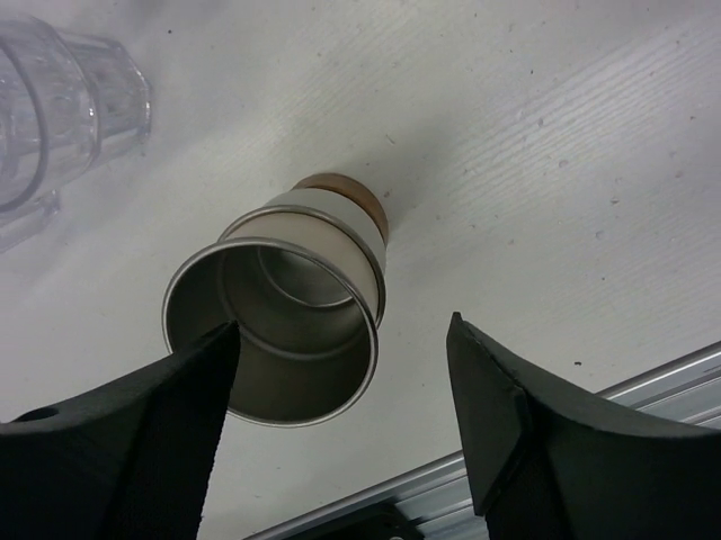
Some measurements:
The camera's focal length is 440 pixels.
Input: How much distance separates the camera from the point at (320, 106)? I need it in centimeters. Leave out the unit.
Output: 23.2
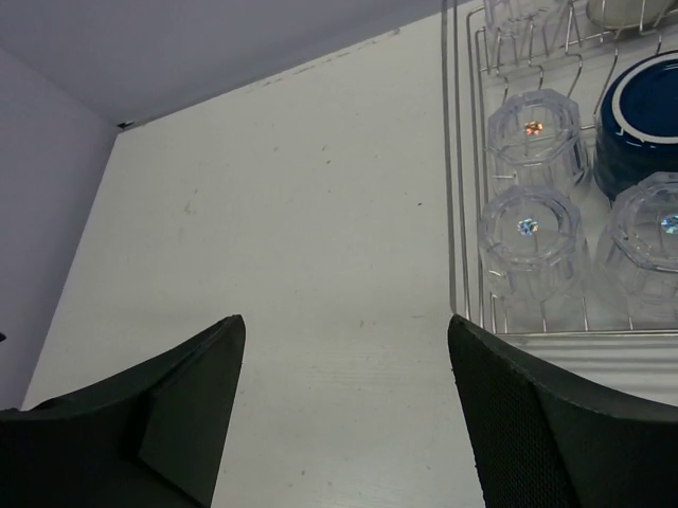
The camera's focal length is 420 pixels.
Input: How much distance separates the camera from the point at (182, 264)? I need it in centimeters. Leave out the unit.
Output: 62.9
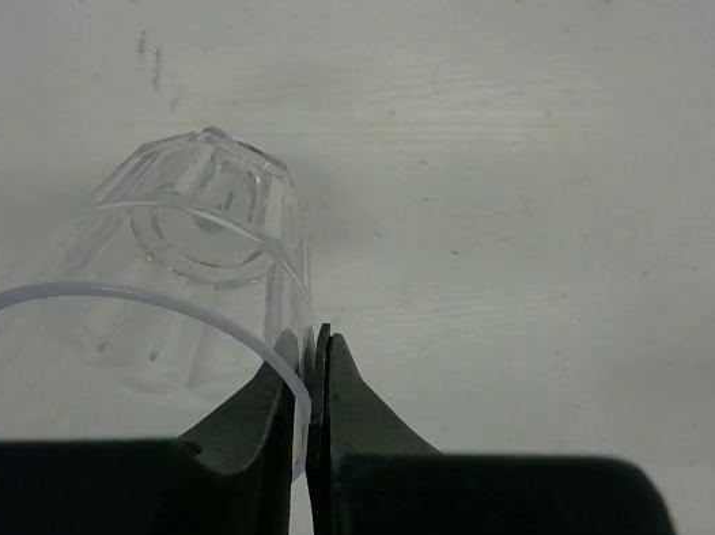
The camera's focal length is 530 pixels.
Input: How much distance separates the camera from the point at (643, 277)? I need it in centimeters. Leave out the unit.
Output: 28.0
